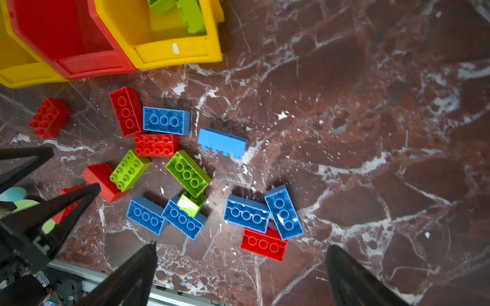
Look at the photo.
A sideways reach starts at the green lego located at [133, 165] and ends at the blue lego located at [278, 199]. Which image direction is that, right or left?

right

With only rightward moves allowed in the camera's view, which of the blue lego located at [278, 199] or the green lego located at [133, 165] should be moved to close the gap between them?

the green lego

